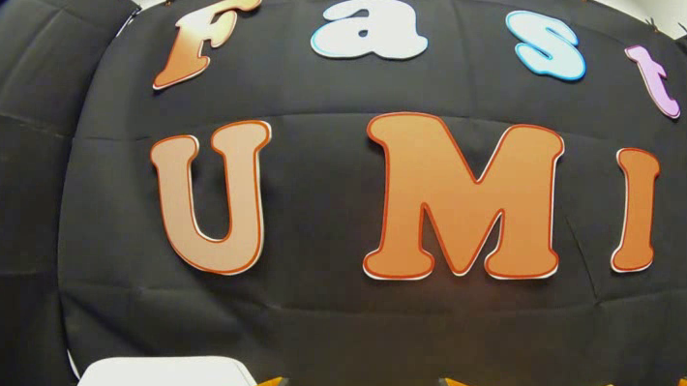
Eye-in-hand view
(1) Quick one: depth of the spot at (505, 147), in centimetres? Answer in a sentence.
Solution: Along the camera's viewing axis, the spot at (505, 147) is 47.8 centimetres out.
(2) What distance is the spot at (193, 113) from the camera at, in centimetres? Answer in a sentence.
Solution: The spot at (193, 113) is at a depth of 59.0 centimetres.
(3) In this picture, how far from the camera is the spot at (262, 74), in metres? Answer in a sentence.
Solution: Relative to the camera, the spot at (262, 74) sits at a depth of 0.580 metres.
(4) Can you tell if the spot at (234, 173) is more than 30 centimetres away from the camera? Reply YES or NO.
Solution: YES
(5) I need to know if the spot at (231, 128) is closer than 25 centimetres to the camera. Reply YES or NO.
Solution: NO
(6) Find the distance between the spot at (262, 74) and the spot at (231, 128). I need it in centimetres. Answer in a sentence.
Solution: The distance from the spot at (262, 74) to the spot at (231, 128) is 14.4 centimetres.
